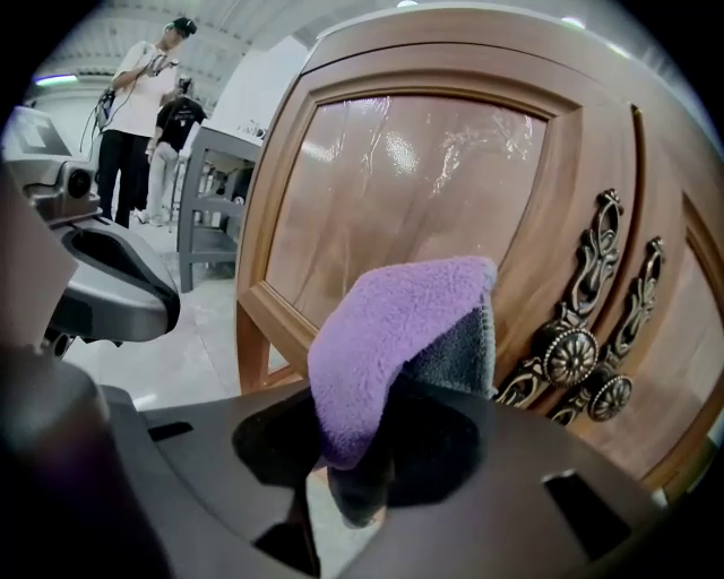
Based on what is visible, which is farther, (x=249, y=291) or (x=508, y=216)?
(x=249, y=291)

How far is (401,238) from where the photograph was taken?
8.7cm

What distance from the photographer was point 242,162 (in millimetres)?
661

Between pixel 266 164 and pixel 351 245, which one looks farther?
pixel 266 164

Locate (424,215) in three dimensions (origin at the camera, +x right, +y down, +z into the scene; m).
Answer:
(0.032, -0.038, 0.079)

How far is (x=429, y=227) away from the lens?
79 millimetres

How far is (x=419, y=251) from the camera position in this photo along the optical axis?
83mm

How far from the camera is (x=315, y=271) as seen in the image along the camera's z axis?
0.123 meters

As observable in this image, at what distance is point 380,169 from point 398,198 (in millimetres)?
23

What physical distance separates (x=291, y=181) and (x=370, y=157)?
79 mm

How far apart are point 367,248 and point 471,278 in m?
0.059

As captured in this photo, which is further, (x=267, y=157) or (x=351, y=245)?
(x=267, y=157)

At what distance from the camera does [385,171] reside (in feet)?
0.282

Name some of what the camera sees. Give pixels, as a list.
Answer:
- handles (570,355)

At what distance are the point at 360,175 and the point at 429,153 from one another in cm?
4.3

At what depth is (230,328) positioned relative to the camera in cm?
61.0

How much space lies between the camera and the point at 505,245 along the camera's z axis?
2.53 inches

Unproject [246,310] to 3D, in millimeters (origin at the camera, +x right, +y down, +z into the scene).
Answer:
(-140, 23, 182)
